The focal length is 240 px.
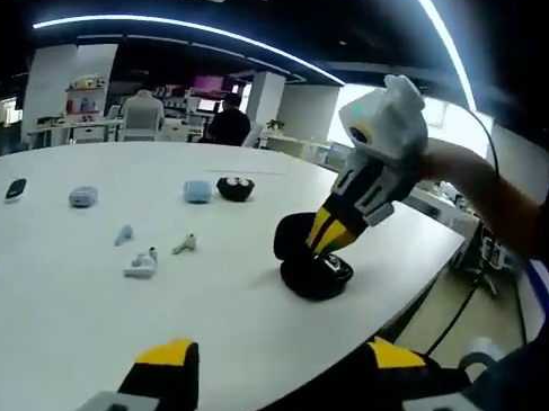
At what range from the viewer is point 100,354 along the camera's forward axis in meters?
0.109

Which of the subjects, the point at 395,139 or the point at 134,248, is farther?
the point at 134,248

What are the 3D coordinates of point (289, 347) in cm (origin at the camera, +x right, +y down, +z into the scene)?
(1.1, 11.1, 16.3)

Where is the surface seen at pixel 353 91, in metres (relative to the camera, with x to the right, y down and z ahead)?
(1.919, -2.885, 5.226)

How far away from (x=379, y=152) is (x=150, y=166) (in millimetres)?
581

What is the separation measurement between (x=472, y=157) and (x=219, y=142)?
2.489 metres

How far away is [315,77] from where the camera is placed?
18.523 feet

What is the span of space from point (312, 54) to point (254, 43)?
4.090 ft

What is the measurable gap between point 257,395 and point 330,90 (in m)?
6.523

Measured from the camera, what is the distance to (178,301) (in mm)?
185

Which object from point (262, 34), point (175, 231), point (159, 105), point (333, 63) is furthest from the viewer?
point (333, 63)

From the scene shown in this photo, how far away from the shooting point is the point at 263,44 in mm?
3861

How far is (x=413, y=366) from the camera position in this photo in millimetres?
69

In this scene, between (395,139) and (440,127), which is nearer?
(395,139)

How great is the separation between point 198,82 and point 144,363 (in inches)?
138.13

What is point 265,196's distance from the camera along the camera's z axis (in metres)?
0.527

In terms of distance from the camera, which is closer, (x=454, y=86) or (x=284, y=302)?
(x=284, y=302)

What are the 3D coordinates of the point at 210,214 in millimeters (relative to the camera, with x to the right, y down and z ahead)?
(-103, 13, 373)

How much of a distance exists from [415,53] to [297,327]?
167.01 inches

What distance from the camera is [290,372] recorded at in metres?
0.141

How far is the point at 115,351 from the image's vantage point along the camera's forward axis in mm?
116

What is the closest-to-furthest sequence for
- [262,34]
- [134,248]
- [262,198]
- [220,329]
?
[220,329]
[134,248]
[262,198]
[262,34]

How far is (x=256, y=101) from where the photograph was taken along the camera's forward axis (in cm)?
616.3
